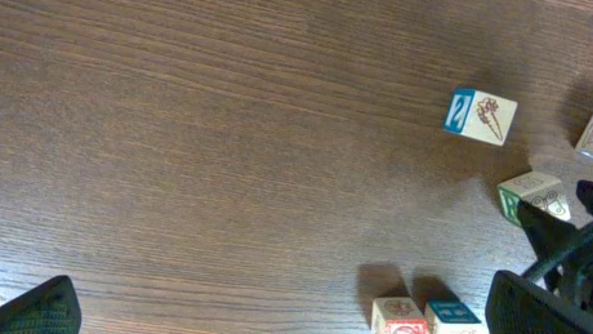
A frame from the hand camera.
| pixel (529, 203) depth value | 27.9cm. |
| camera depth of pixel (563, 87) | 30.5cm. |
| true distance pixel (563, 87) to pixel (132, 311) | 35.6cm. |
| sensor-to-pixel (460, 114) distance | 28.0cm. |
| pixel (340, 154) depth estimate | 29.9cm. |
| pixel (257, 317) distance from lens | 31.9cm. |
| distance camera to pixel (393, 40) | 28.6cm. |
